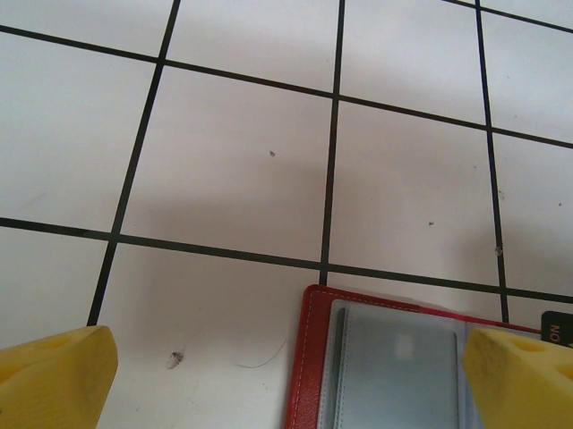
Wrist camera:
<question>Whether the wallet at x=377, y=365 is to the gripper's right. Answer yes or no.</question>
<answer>Yes.</answer>
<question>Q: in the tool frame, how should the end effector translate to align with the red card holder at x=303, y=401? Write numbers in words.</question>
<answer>One centimetre right / seven centimetres down.</answer>
